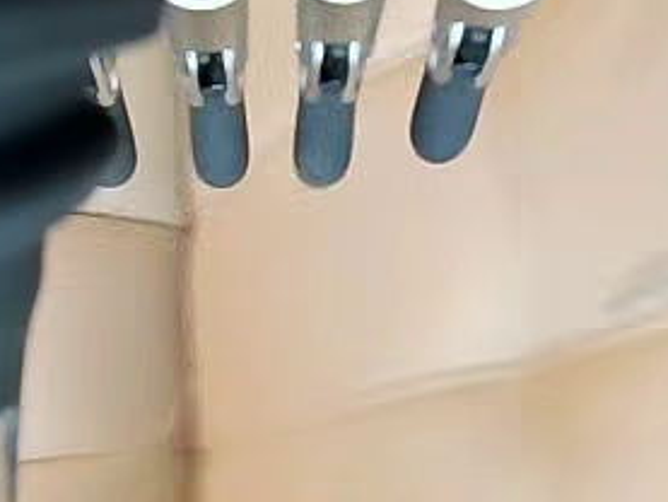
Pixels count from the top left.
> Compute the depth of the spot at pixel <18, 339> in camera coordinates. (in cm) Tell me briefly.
The distance from the camera to the spot at pixel <18, 339> is 6.1 cm.
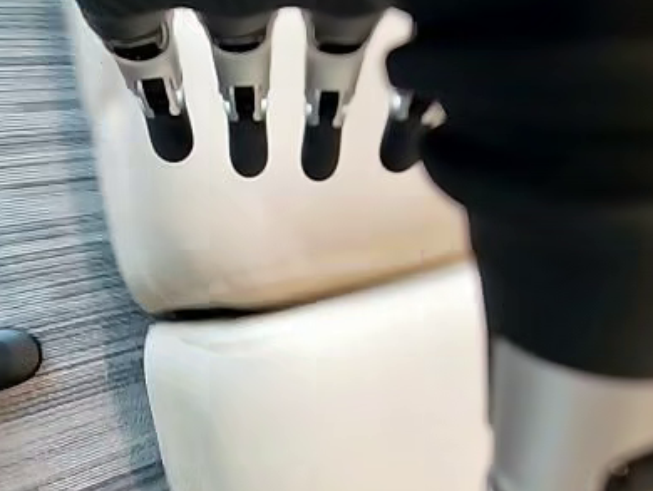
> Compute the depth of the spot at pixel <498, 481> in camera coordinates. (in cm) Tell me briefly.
The distance from the camera to the spot at pixel <498, 481> is 8.6 cm.
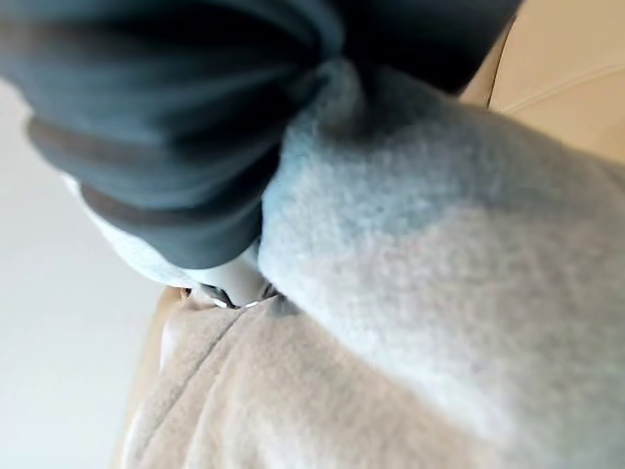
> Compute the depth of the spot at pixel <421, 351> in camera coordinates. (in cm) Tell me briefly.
The distance from the camera to the spot at pixel <421, 351> is 8.2 cm.
